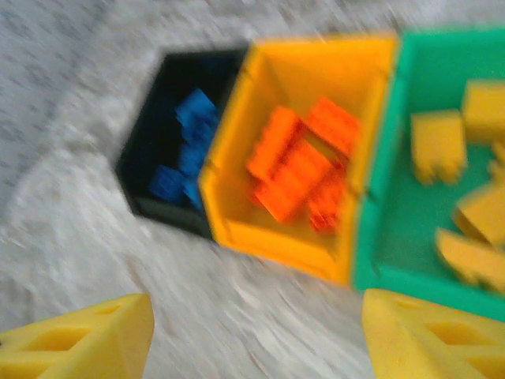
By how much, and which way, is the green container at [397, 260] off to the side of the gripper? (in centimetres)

Right 11.0 cm

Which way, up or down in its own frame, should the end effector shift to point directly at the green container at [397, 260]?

Down

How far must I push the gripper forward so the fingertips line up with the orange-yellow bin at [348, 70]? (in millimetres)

~201 mm

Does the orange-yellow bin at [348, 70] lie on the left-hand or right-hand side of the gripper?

Right

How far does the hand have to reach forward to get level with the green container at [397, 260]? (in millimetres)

~121 mm

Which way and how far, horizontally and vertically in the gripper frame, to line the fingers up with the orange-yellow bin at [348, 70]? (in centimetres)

Right 7.8 cm, then up 5.3 cm

